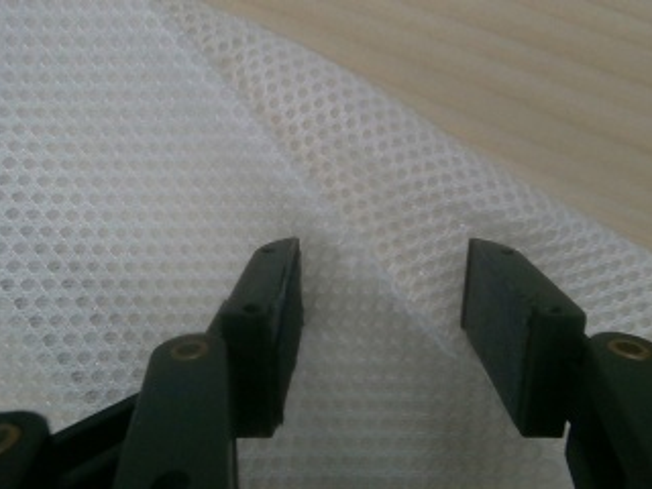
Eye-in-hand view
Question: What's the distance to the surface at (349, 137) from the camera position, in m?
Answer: 0.131 meters

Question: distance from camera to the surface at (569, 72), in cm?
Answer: 13.2 centimeters

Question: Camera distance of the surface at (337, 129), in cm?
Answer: 13.2 centimeters

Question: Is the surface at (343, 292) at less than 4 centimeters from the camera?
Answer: no

